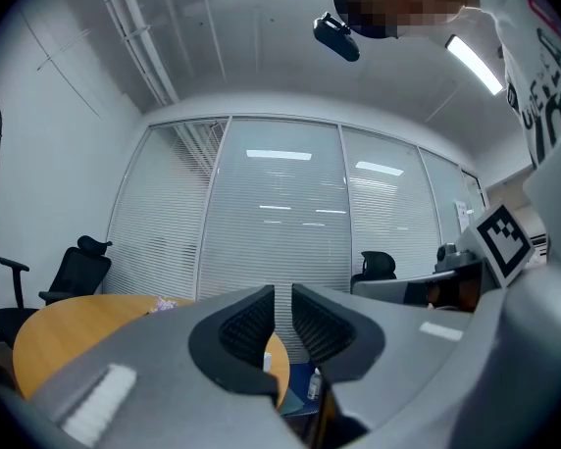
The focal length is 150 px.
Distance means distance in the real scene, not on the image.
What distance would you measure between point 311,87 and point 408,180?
1623 millimetres

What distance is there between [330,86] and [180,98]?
1997 mm

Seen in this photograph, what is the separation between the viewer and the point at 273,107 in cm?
130.5

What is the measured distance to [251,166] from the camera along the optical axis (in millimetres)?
1160

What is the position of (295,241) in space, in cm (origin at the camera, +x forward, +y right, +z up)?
(104.8, 10.8, -12.4)

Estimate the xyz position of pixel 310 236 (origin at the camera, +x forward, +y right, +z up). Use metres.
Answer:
(1.059, 0.217, -0.090)

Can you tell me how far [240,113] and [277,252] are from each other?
1414 millimetres

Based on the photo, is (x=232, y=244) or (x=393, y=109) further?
(x=393, y=109)

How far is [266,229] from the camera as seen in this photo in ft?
3.476

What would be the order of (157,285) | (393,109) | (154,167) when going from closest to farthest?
(157,285) → (154,167) → (393,109)

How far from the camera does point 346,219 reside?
1.091 m

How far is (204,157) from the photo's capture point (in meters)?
1.173

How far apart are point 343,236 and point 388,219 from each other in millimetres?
478

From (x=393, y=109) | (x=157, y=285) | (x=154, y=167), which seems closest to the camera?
(x=157, y=285)

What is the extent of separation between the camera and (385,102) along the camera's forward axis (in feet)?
4.765

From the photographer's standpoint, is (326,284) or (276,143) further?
(276,143)

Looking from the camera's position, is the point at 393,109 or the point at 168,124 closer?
the point at 168,124

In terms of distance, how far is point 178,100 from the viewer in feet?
4.324

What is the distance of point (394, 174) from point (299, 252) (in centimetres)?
123.0

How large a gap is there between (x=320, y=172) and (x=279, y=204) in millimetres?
456

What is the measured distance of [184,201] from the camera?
1078 millimetres

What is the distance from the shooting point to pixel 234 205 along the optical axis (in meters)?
1.087

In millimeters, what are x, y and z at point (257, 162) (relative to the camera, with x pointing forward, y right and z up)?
(1170, -196, 523)
